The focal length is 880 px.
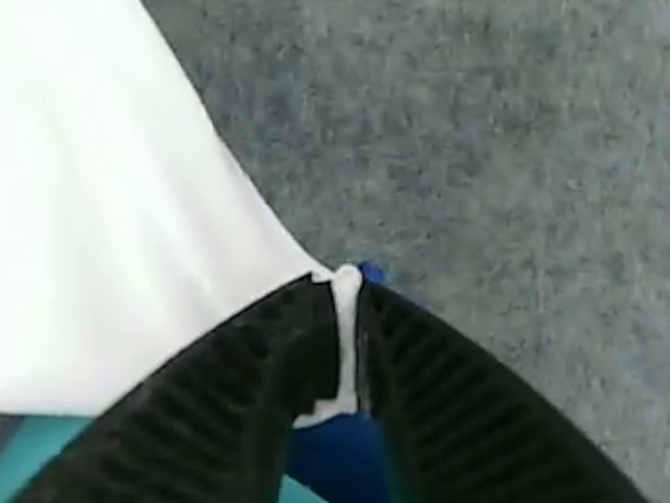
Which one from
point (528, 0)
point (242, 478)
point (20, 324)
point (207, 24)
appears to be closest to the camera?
point (242, 478)

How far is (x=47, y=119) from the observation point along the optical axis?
16.8 centimetres

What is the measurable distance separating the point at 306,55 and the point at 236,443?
15.9 centimetres

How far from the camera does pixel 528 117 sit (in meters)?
0.273

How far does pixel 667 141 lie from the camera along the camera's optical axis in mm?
298

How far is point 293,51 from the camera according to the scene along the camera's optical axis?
0.239 metres

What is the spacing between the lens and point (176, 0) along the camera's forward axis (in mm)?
226

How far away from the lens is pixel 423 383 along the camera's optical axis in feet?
0.357

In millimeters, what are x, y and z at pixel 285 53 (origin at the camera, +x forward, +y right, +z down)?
(238, -14, -54)

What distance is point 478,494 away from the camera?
0.301 feet

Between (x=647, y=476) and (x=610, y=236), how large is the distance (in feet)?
0.274

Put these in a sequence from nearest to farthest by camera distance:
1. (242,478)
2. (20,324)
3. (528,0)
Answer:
(242,478), (20,324), (528,0)

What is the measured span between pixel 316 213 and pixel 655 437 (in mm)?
148

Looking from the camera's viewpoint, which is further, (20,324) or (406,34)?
(406,34)

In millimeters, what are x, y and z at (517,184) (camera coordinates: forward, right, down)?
(273, 57, -21)

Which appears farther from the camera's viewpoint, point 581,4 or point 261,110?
point 581,4

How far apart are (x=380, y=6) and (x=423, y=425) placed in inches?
6.77

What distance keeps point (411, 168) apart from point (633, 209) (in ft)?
0.286

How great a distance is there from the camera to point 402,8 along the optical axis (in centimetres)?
25.2

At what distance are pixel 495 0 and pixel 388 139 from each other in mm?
58

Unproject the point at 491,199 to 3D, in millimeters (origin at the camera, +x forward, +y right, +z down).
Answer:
(269, 48, -16)

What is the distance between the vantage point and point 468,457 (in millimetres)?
96
